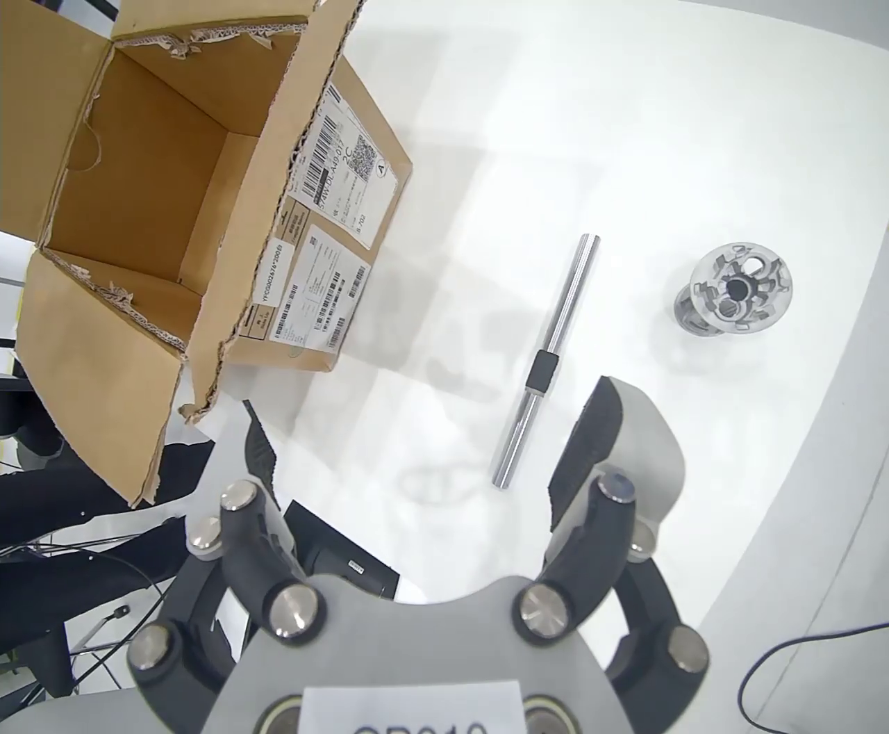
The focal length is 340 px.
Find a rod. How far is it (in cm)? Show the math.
Position in the image: (549, 362)
Edge pixels: (499, 487), (591, 237)
Apparent size = sqrt((591 - 499)^2 + (487 - 237)^2) = 266 px
True size: about 23.5 cm
Depth = focal length * true size / apparent size = 340 * 23.5 / 266 = 30.0 cm
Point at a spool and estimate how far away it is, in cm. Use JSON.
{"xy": [736, 288], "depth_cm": 20.6}
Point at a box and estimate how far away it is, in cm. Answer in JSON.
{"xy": [139, 208], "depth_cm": 39.3}
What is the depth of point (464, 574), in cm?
31.2
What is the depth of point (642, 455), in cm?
8.3
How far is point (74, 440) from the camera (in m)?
0.267
